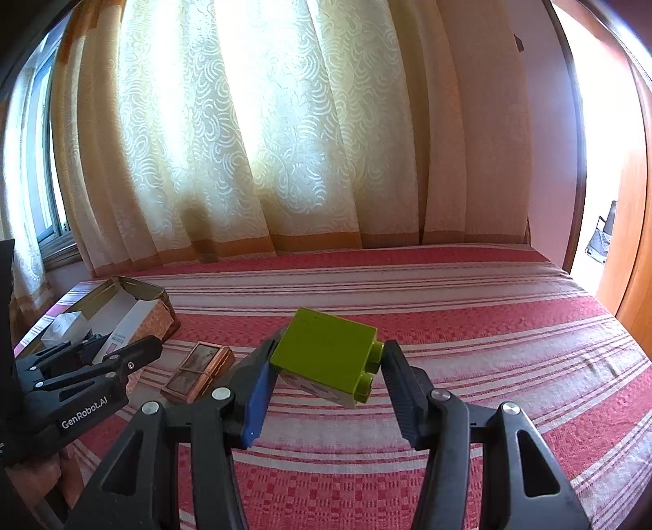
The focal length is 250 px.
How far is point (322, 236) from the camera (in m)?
0.42
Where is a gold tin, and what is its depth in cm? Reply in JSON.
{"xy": [150, 291], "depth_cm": 27.9}
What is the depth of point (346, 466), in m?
0.13
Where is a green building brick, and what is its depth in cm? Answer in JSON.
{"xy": [326, 359], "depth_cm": 9.8}
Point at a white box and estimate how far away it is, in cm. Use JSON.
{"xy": [126, 330], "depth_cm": 14.5}
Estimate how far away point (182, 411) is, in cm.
6.5
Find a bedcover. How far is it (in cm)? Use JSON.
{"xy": [489, 326], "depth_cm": 22.7}
